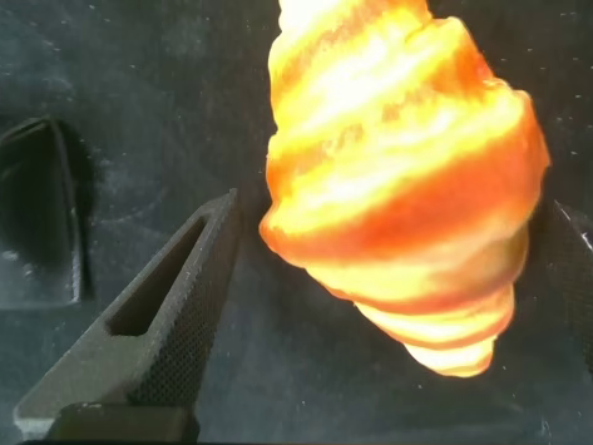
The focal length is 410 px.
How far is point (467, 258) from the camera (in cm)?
10.5
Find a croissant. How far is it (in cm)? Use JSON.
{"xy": [408, 156], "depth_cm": 9.2}
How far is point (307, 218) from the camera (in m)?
0.100
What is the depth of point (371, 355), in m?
0.180
